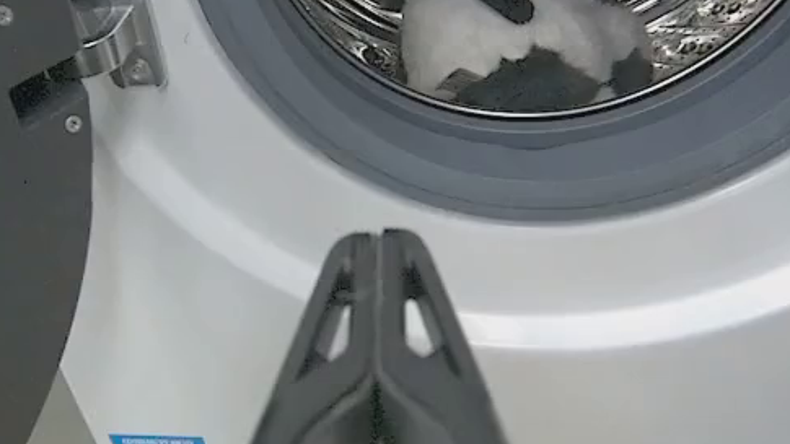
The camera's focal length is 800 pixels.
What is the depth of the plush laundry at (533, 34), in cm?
56.8
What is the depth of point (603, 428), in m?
0.505
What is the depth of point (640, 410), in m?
0.490
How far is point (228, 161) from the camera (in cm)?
43.1
